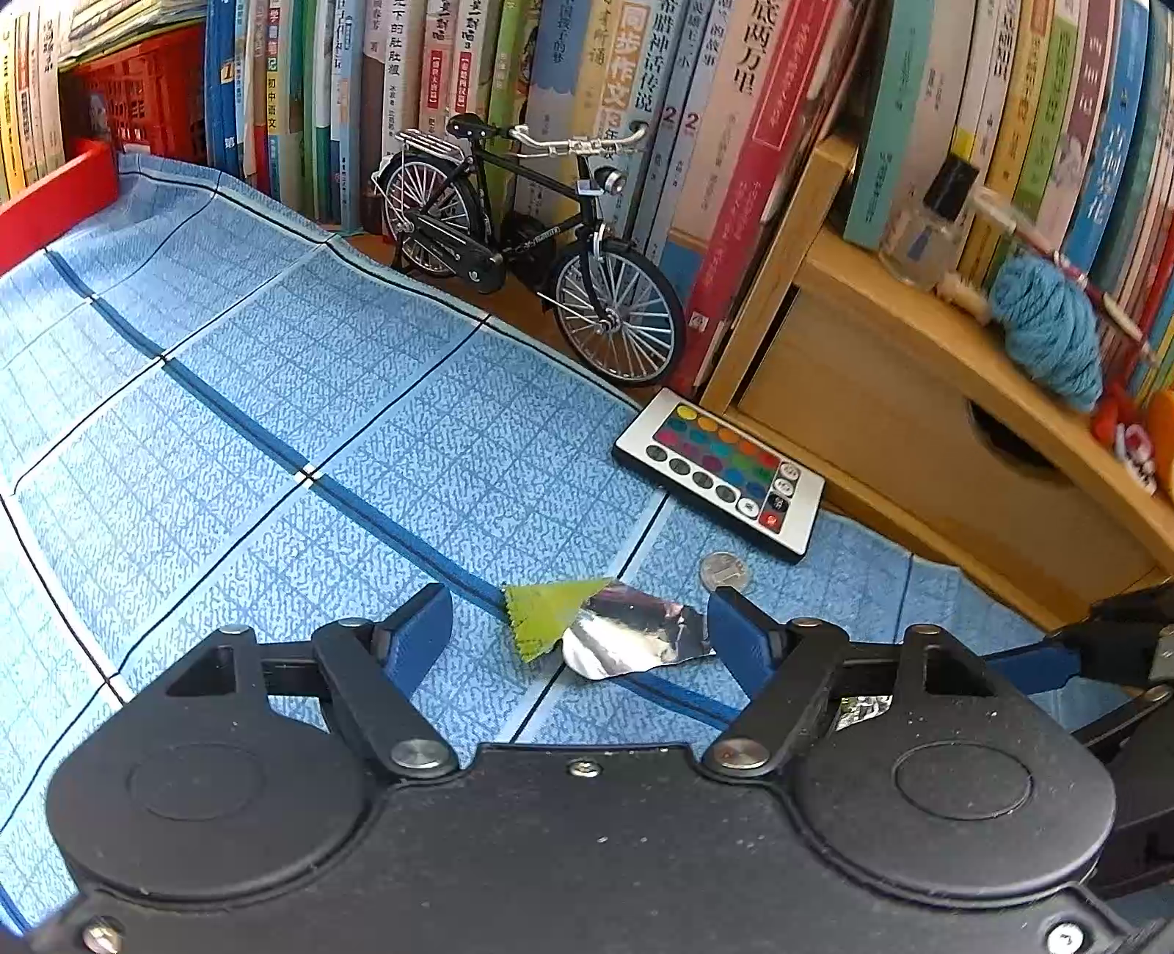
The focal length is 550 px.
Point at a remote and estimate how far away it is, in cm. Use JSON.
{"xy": [723, 470], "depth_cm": 21.2}
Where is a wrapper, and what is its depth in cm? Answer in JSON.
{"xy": [610, 632], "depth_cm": 15.8}
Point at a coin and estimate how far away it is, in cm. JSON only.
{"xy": [723, 571], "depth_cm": 18.9}
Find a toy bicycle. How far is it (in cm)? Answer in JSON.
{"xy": [529, 243], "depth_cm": 22.2}
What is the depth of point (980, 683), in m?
0.07
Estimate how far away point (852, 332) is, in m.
0.18
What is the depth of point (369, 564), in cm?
16.4
